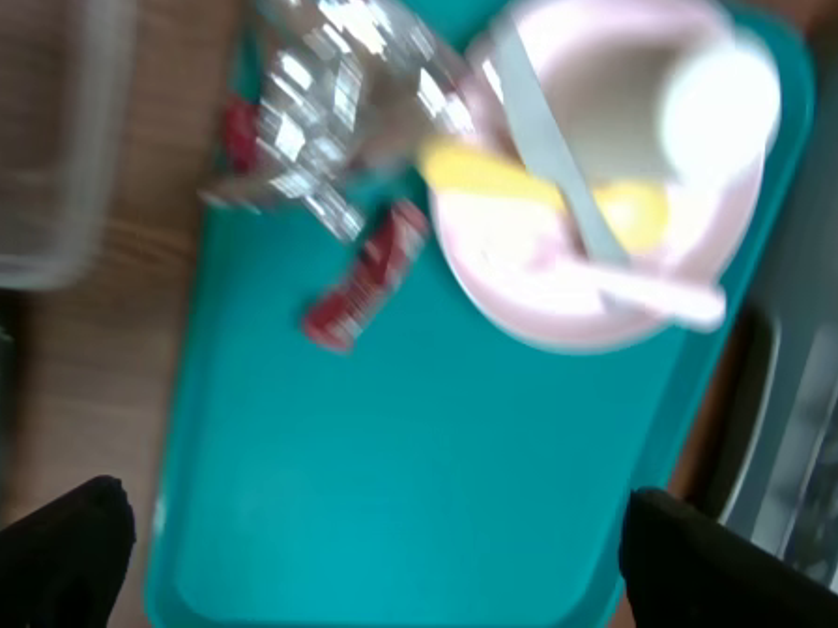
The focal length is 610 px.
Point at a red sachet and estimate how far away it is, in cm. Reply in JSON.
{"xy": [367, 283], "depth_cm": 30.0}
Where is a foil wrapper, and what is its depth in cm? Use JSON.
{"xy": [320, 85], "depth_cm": 24.8}
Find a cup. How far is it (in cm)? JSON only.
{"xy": [713, 94], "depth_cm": 23.2}
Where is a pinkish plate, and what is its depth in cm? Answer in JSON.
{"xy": [599, 169], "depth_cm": 28.6}
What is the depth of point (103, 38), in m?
0.262
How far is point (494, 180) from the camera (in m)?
0.289
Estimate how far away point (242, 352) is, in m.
0.314
